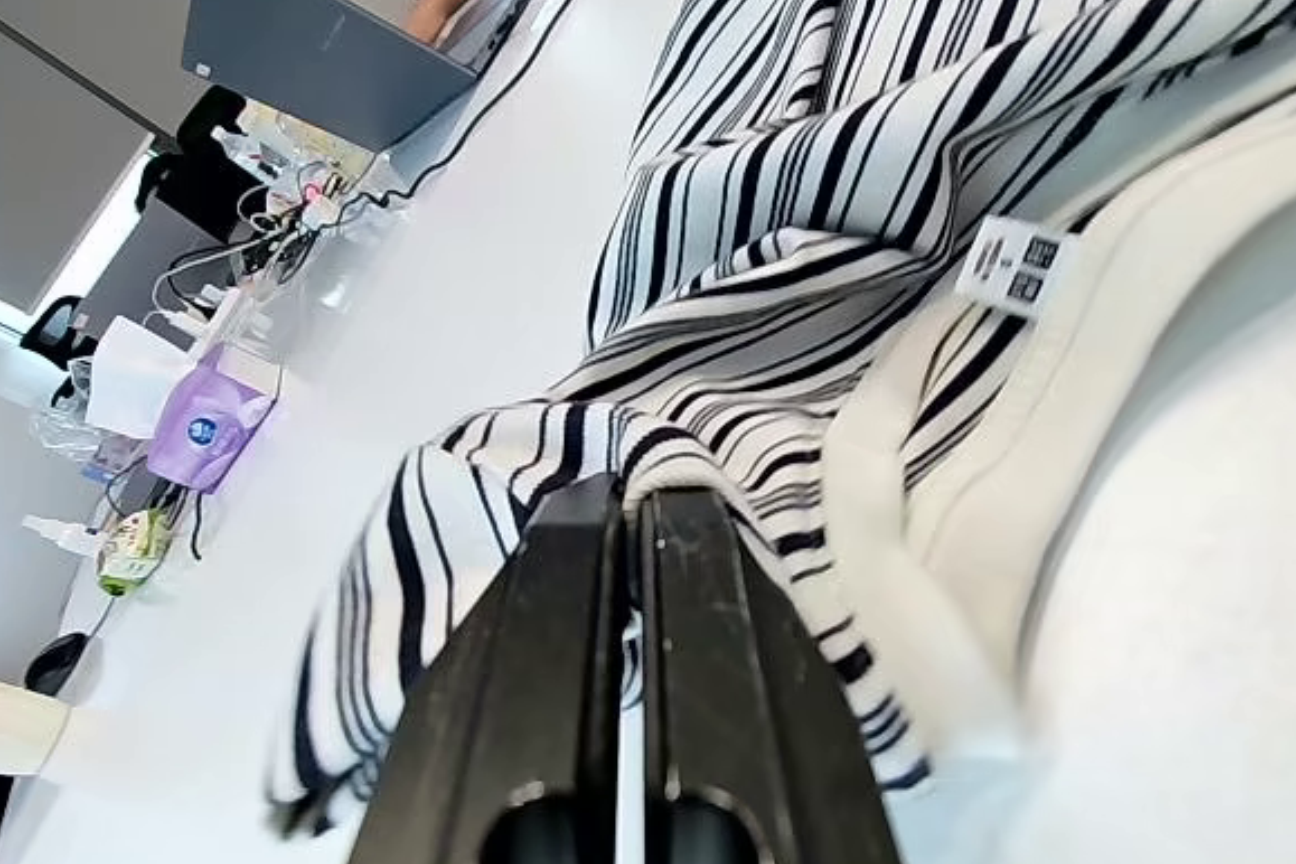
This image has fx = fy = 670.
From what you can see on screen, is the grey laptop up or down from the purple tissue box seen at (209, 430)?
up
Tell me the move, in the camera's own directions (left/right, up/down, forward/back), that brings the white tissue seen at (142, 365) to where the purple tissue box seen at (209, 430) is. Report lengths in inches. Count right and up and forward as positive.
(+2.8, -2.5, -0.3)
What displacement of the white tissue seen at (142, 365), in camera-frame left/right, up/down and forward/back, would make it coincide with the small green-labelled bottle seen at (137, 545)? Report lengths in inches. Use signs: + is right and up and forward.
(-1.0, -7.0, +1.0)
